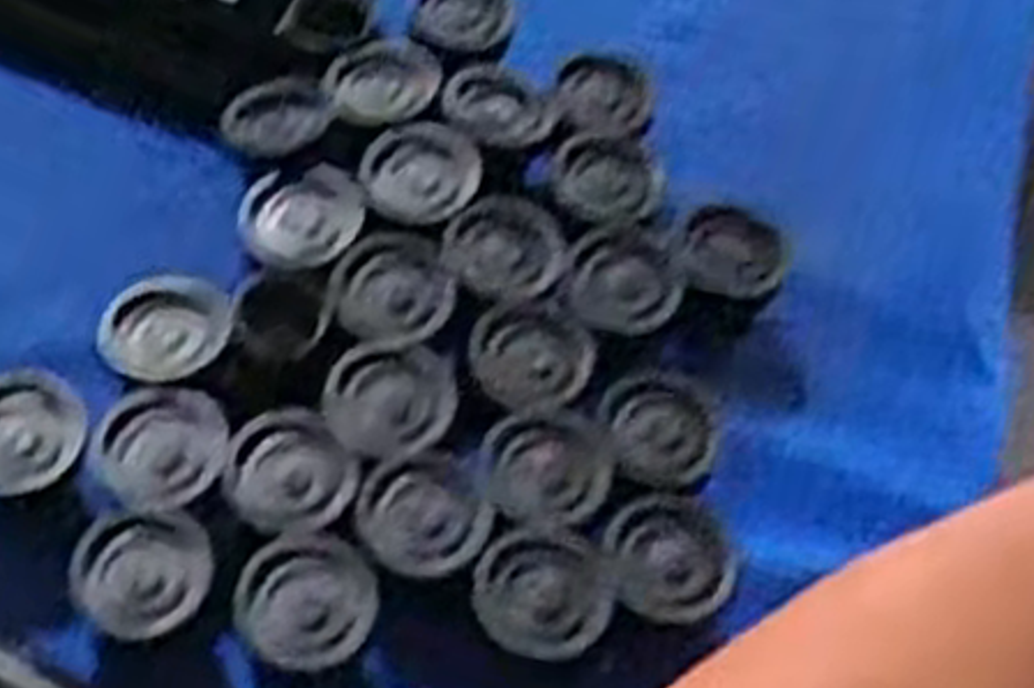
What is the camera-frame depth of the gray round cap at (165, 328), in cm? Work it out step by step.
Edge pixels: (97, 329), (231, 328)
True span across the line of sight ~ 3.8 cm
Span in the image = sqrt((231 - 97)**2 + (329 - 328)**2) = 134 px
Focal length ~ 1750 px
Depth = focal length * true span / span in the image = 1750 * 3.8 / 134 = 49.6 cm
